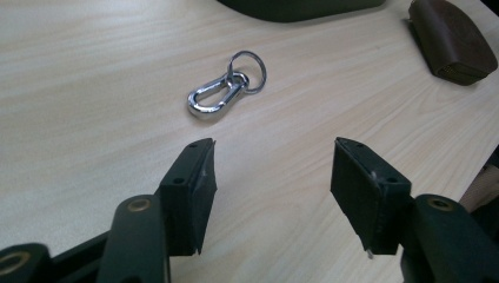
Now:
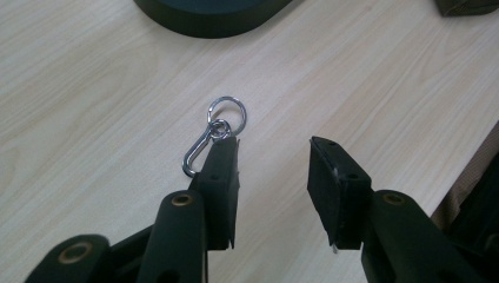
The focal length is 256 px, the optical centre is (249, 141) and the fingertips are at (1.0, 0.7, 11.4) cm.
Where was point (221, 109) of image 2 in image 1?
[241, 67]
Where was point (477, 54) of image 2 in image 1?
[461, 110]
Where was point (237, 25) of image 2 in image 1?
[268, 10]
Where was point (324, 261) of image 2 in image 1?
[327, 252]
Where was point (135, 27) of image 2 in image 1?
out of view
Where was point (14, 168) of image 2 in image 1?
out of view
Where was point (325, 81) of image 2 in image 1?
[340, 83]
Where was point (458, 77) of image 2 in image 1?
[448, 120]
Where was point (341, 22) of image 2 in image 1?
[356, 48]
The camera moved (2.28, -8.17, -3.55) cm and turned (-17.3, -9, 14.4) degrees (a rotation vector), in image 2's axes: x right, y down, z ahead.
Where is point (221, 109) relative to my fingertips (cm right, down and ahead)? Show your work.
In image 1: (241, 67)
Lens distortion: small
Without the rotation = (241, 67) rotated by (17.3, 9, -14.4) degrees = (251, -28)
Shift in y = -28 - 109 = -137 px
Pixels from centre = -28 - 141 = -169 px
Depth = (focal length * move down - pixels from centre * move ahead) / shift = (256 * (-8.17) - (-169) * (-3.55)) / (-137) = (-2091.52 - 599.95) / (-137) = -2691.47 / (-137) = 19.6 cm
Right of the camera = (x - centre x) * depth / focal length = (221 - 249) * 19.6 / 256 = -2.1 cm
Down from the camera = (y - centre y) * depth / focal length = (109 - 141) * 19.6 / 256 = -2.5 cm
From the fingertips = (right, down, depth) - fingertips = (-2.1, -2.5, 19.6) - (1.0, 0.7, 11.4) = (-3.1, -3.2, 8.2) cm
Between the fingers? no
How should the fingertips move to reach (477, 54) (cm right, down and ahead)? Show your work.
In image 1: (461, 110)
Lens distortion: small
Without the rotation = (461, 110) rotated by (17.3, 9, -14.4) degrees = (547, -65)
Shift in y = -65 - 54 = -119 px
Pixels from centre = -65 - 141 = -206 px
Depth = (focal length * move down - pixels from centre * move ahead) / shift = (256 * (-8.17) - (-206) * (-3.55)) / (-119) = (-2091.52 - 731.3) / (-119) = -2822.82 / (-119) = 23.7 cm
Right of the camera ≈ 21.3 cm
Down from the camera ≈ -8.1 cm
From the fingertips = (right, down, depth) - fingertips = (21.3, -8.1, 23.7) - (1.0, 0.7, 11.4) = (20.3, -8.8, 12.3) cm
Between the fingers? no
